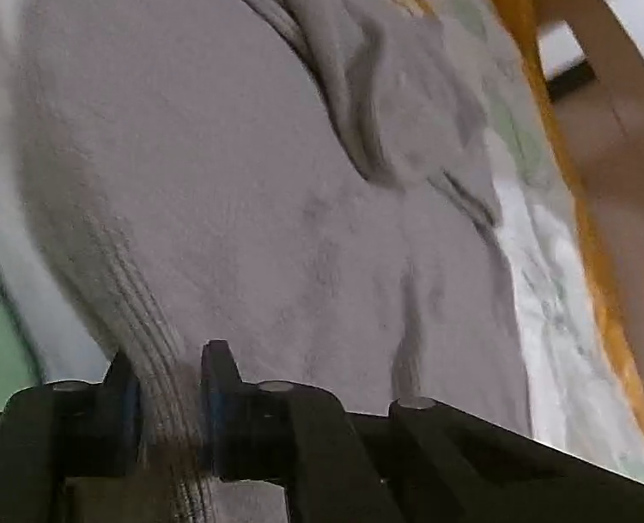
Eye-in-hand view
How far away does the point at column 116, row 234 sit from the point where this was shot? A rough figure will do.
6 in.
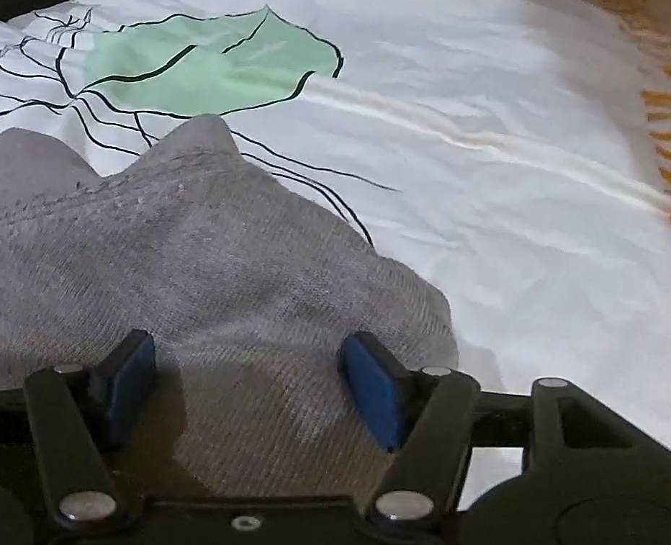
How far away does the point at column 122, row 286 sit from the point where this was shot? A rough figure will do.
5 in.
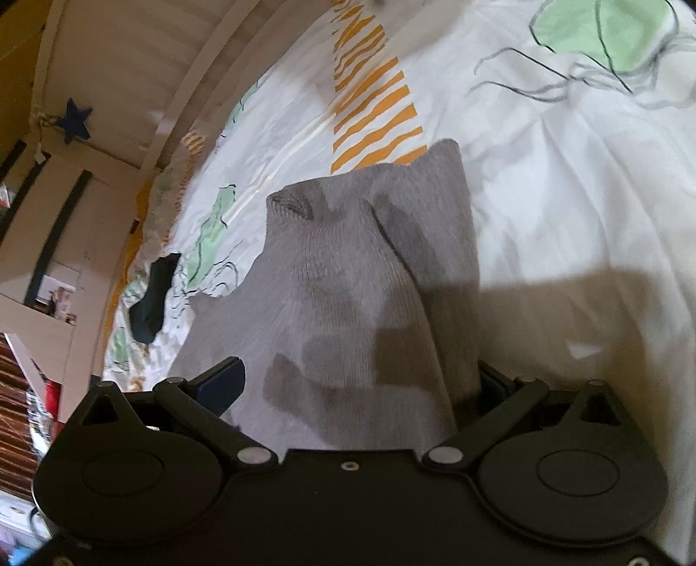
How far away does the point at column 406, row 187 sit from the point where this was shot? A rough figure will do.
6 in.
